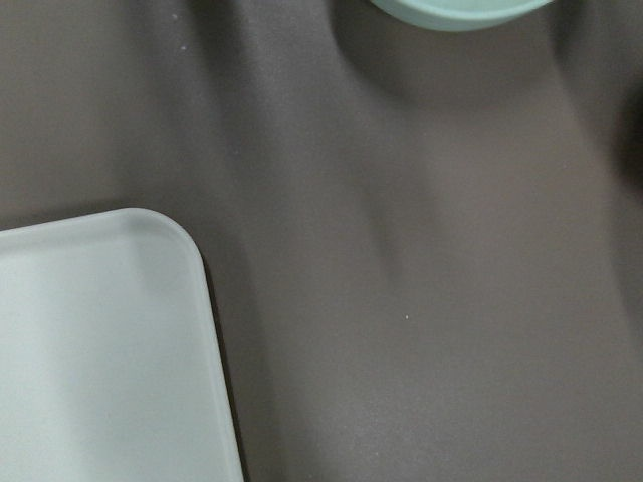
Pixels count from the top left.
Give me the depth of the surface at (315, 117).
Approximately 9.7 in.
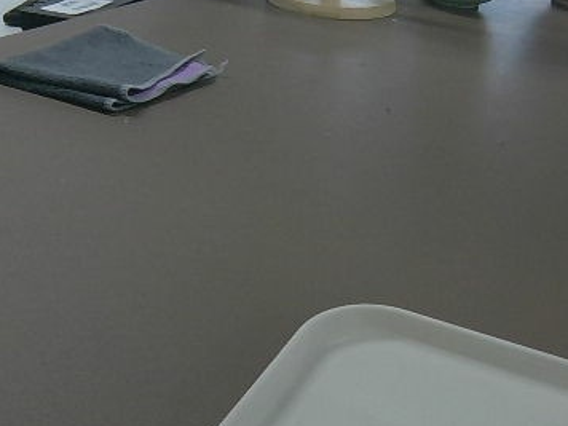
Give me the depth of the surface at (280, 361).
Approximately 11.3 in.
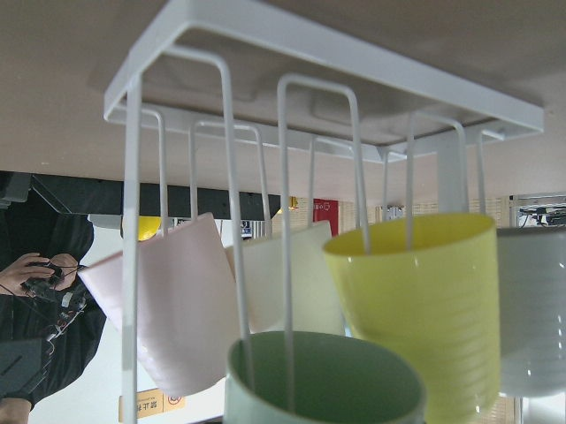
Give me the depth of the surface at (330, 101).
Approximately 9.4 in.
